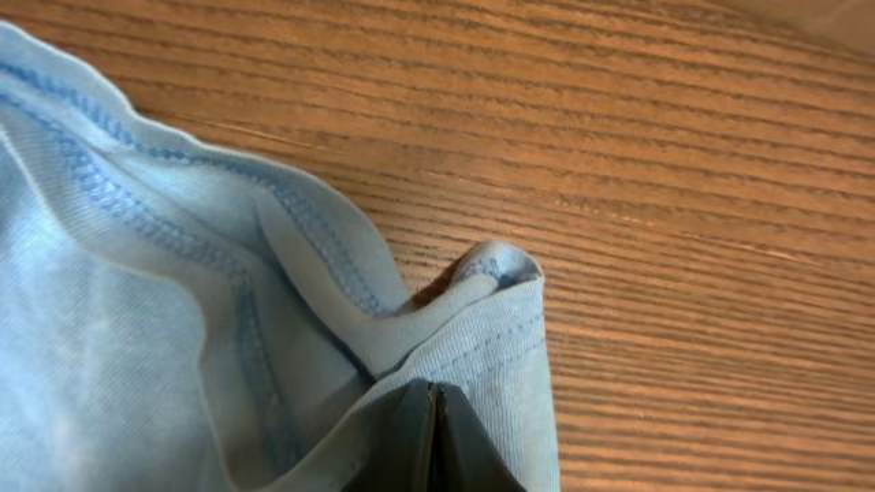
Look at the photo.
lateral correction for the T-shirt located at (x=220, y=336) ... left
